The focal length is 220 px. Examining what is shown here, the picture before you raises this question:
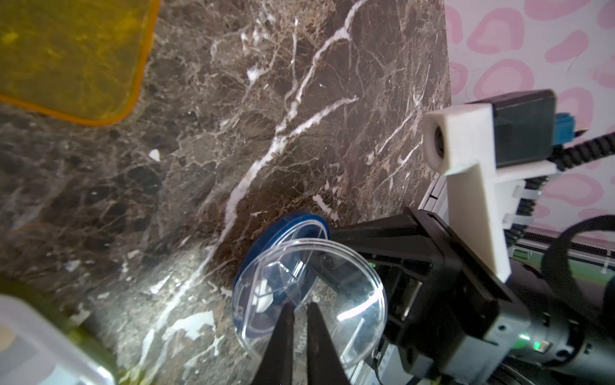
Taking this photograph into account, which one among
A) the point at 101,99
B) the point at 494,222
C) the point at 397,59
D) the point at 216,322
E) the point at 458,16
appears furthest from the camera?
the point at 458,16

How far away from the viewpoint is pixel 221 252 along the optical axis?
0.128 meters

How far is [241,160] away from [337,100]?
94mm

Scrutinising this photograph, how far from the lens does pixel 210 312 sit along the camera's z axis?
129 millimetres

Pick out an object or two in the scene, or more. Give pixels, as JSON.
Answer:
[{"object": "round pillbox", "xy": [286, 263]}]

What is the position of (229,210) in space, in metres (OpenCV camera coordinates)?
(-0.042, 0.011, 0.127)

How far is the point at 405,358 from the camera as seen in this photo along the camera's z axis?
0.130 meters

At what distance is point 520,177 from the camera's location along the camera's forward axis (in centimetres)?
10.3

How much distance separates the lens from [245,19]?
117 millimetres

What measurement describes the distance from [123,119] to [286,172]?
90 mm

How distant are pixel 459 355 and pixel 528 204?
80 millimetres

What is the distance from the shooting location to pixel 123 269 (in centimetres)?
9.8

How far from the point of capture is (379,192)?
238 mm

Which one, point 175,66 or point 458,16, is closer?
point 175,66

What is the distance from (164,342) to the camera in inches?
4.52

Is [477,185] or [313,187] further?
[313,187]

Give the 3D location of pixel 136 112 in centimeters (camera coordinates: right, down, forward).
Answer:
(-7.0, -3.2, 9.3)

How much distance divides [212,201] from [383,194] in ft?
0.629
